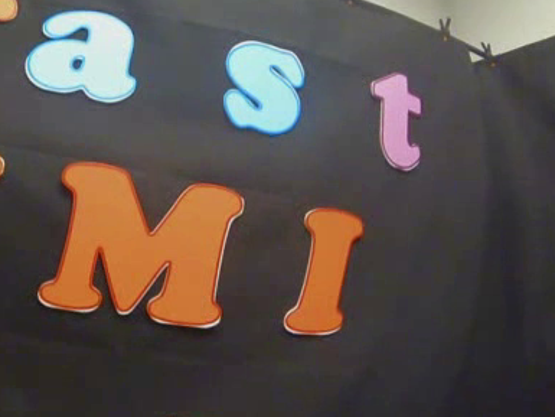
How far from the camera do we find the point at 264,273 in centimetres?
78.8

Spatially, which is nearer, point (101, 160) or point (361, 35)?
point (101, 160)

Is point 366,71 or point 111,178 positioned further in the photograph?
point 366,71

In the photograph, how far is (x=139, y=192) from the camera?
0.701 meters

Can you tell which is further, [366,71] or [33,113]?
[366,71]

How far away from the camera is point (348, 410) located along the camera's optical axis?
858mm

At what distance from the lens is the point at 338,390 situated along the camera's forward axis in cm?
84.4

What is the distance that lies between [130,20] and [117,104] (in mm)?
192

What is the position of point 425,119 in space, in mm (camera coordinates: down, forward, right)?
(-202, 954, 339)

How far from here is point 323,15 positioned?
0.964 m

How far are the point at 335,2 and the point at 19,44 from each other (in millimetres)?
714

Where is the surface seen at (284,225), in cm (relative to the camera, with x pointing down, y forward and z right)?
(3.3, 81.2, 1.4)

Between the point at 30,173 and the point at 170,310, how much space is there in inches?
13.15

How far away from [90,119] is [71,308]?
34.3 centimetres

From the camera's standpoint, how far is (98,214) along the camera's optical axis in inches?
26.16

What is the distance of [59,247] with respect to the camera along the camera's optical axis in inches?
24.82

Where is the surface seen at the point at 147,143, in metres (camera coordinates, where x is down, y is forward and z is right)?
(-0.119, 0.715, -0.206)

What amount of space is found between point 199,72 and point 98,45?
0.187m

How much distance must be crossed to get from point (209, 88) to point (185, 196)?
0.745 feet

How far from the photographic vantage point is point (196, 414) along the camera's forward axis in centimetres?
72.9

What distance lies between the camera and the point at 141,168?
2.317 feet
